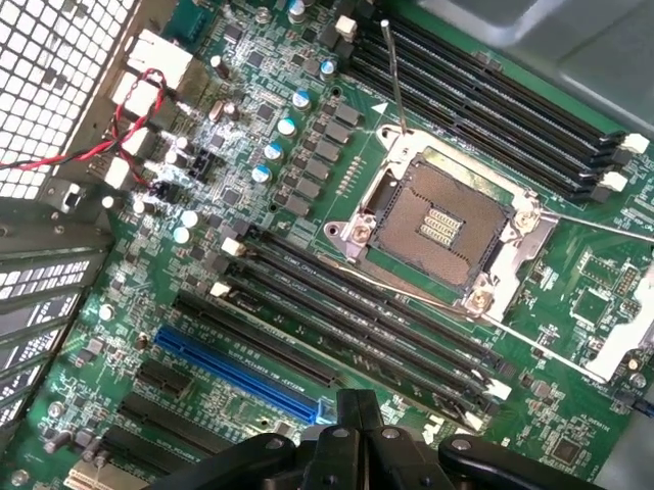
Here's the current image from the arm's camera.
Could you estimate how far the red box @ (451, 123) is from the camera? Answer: I can't answer that: there isn't a red box in the photo.
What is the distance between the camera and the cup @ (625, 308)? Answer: This photo doesn't show any cup.
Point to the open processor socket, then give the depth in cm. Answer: (439, 219), 20.8 cm
